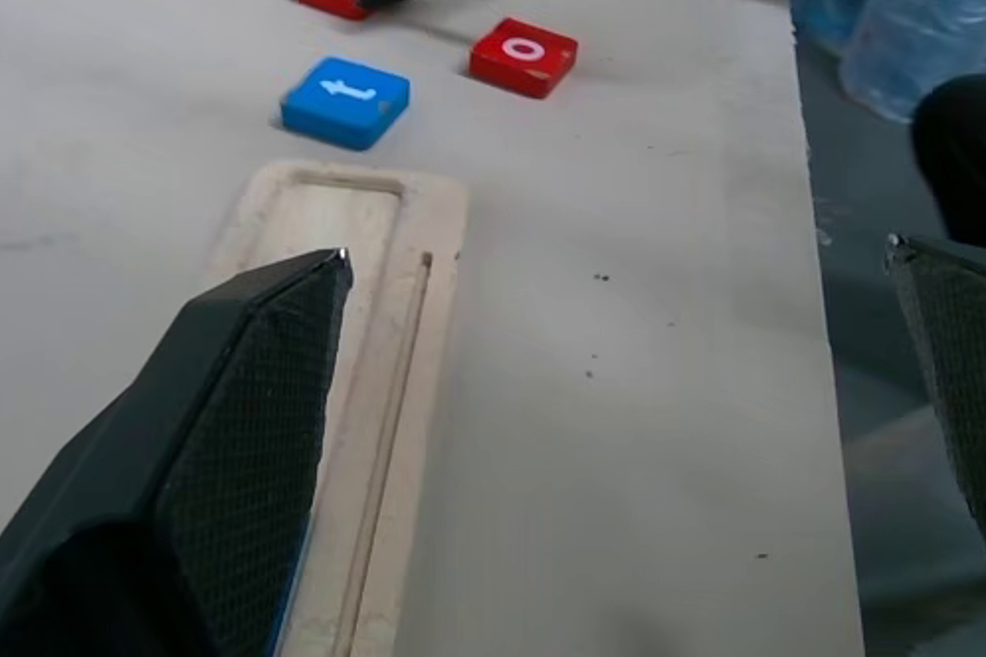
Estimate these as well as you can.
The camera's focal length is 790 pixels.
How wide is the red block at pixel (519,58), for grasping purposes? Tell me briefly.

Something like 3.2 centimeters.

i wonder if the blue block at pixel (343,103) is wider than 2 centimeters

Yes.

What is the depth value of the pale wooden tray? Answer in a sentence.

The pale wooden tray sits about 21.1 centimeters away.

